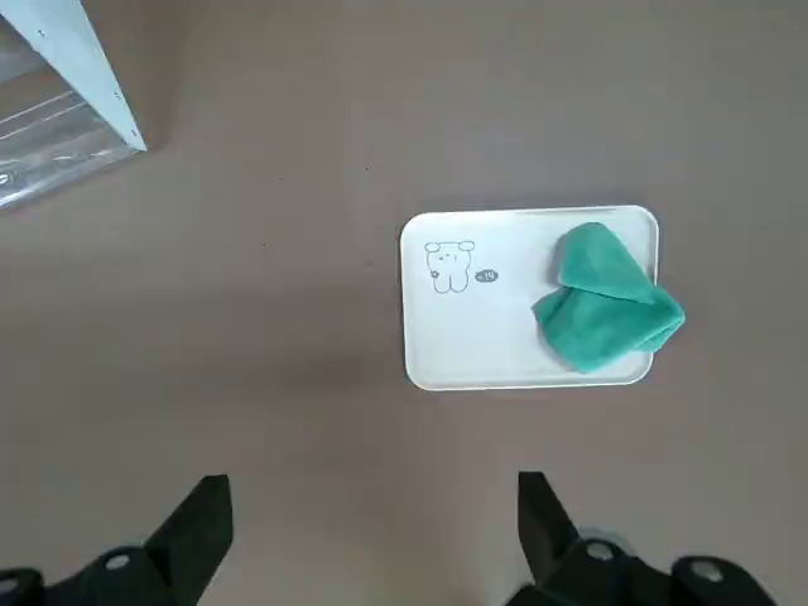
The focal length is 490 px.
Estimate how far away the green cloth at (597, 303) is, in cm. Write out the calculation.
Physical span ≈ 13.6 cm
Endpoints: (551, 347), (639, 266)
Apparent span = √((639 − 551)² + (347 − 266)²) = 120 px
Depth = focal length × physical span / apparent span = 490 × 13.6 / 120 = 55.5 cm
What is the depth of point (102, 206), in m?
0.594
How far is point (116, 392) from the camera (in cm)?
63.1
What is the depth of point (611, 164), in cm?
57.2
